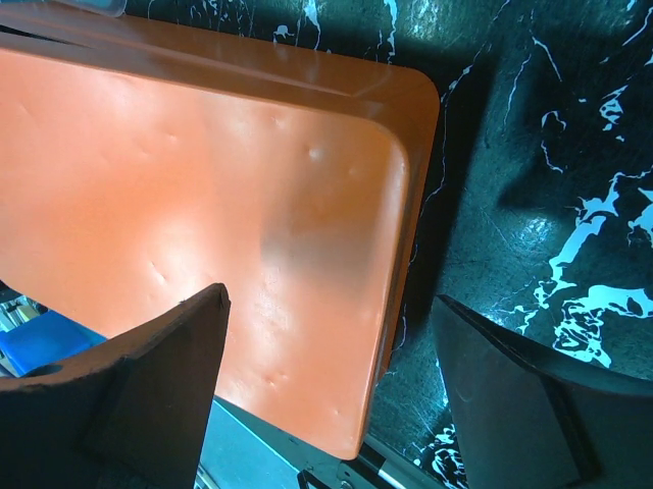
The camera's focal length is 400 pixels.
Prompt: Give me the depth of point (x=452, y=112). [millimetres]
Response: 161 millimetres, roughly.

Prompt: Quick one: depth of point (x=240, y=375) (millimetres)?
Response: Roughly 216 millimetres from the viewpoint.

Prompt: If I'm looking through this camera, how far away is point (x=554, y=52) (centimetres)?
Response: Looks like 13.1 centimetres.

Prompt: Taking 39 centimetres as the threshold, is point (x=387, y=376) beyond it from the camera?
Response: no

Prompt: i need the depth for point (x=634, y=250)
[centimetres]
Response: 14.5 centimetres.

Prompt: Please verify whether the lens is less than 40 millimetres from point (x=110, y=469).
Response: no

